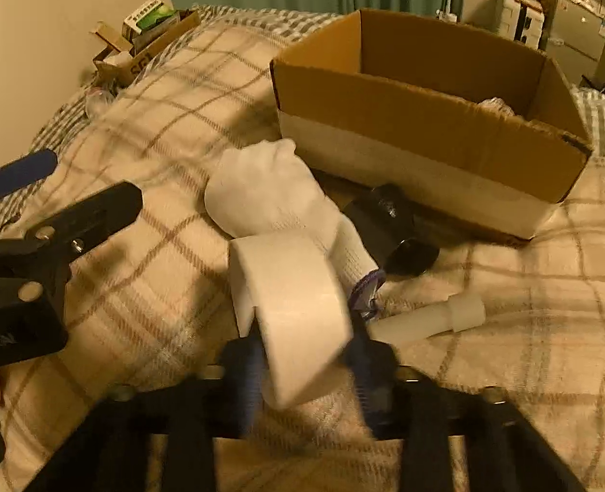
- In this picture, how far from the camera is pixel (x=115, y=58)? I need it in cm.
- 40.5 cm
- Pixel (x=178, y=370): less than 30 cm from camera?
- Yes
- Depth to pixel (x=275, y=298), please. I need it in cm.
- 9.9 cm
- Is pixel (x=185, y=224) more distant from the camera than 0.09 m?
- Yes
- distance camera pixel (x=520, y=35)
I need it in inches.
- 39.9 in
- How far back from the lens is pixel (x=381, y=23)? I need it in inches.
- 9.9 in
